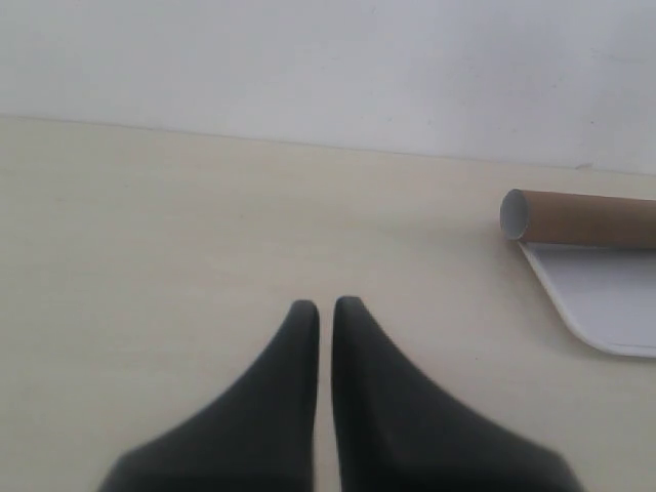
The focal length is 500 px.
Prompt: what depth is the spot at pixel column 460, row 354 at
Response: 37 centimeters

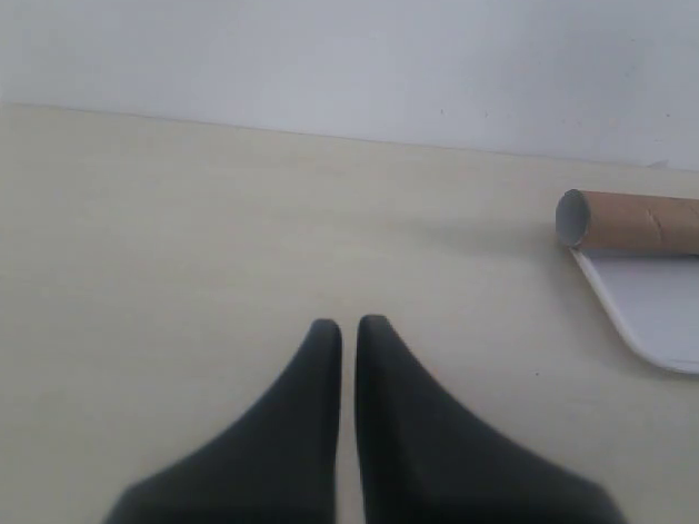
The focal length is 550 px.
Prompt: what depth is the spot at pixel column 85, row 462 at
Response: 29 centimeters

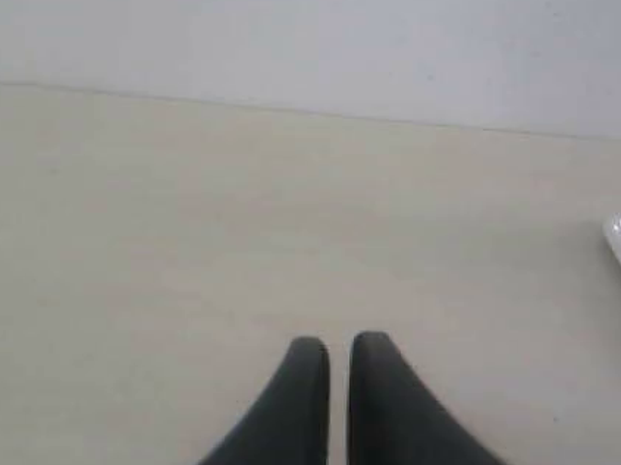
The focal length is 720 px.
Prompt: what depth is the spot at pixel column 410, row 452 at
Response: 8 centimeters

